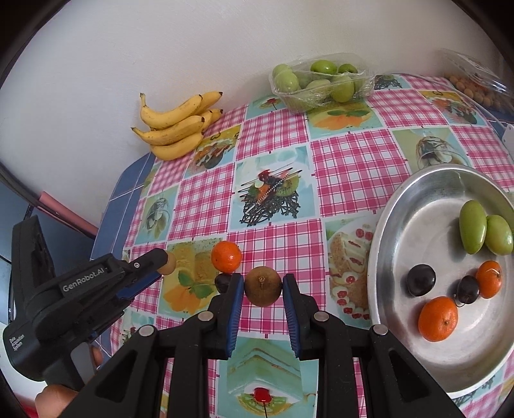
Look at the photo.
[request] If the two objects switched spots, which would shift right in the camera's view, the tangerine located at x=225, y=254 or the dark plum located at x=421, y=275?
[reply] The tangerine.
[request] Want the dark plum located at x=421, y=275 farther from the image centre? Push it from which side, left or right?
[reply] Left.
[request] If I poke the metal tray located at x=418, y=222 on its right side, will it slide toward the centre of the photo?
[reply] Yes.
